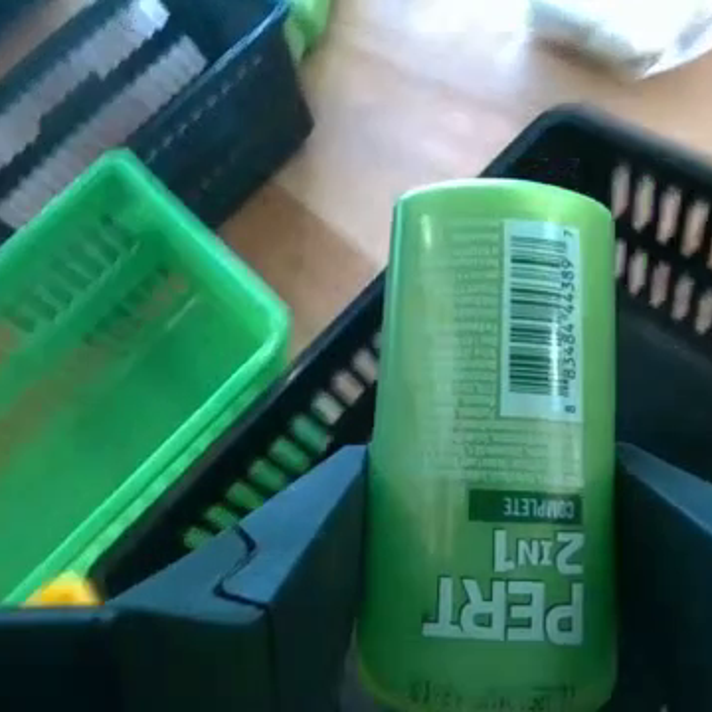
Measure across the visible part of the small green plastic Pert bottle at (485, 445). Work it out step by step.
Physical size ≈ 3.7 cm
Edge pixels: (370, 445), (614, 445)
Apparent size = 614 − 370 = 244 px
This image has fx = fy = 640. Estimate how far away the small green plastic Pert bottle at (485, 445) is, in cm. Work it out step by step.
Distance from the camera = focal length × physical size / apparent size = 640 × 3.7 / 244 = 9.7 cm
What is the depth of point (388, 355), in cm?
10.0
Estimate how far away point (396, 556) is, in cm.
9.0
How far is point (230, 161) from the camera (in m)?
0.239
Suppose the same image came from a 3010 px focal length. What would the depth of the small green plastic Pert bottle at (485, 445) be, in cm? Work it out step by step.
Distance from the camera = focal length × physical size / apparent size = 3010 × 3.7 / 244 = 45.6 cm
